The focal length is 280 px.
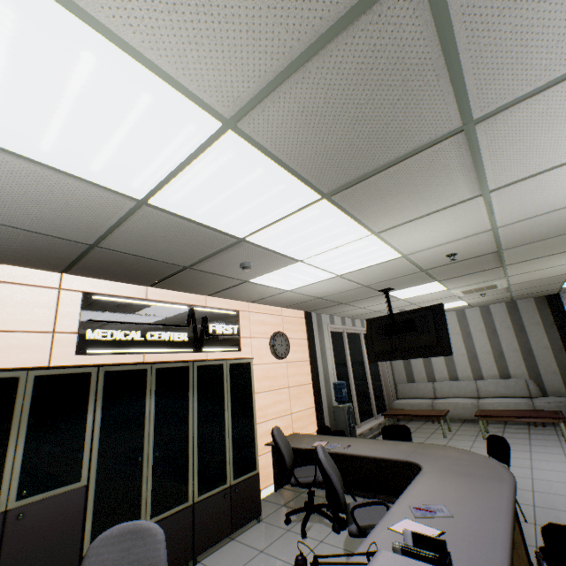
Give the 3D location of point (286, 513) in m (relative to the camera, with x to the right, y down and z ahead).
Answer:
(0.04, 3.12, 3.83)

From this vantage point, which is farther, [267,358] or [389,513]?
[267,358]

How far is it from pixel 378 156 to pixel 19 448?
141 inches

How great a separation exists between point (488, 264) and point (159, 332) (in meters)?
5.17

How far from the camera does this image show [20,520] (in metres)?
2.23

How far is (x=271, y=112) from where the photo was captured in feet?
4.87

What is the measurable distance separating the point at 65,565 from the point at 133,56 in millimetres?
3696

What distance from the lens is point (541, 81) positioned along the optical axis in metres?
1.46

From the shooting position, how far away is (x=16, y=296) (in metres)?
2.96

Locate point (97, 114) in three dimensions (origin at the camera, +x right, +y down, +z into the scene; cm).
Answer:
(-92, -84, 140)

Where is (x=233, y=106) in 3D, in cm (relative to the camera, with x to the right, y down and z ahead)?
(-25, -89, 143)

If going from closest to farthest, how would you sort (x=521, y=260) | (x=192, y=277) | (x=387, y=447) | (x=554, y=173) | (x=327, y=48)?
(x=327, y=48) < (x=554, y=173) < (x=192, y=277) < (x=387, y=447) < (x=521, y=260)

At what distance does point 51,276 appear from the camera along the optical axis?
324 centimetres

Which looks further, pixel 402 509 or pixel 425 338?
pixel 425 338

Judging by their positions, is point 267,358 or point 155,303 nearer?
point 155,303

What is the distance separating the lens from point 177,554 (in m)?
3.01

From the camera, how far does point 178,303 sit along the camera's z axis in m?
4.32

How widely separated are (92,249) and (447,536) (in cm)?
380

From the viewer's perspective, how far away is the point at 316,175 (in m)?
2.01

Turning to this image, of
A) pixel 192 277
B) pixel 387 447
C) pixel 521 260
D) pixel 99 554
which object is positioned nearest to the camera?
pixel 99 554

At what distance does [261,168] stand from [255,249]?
1.33m

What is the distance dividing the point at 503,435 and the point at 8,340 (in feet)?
30.8

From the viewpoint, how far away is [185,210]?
2.28 m
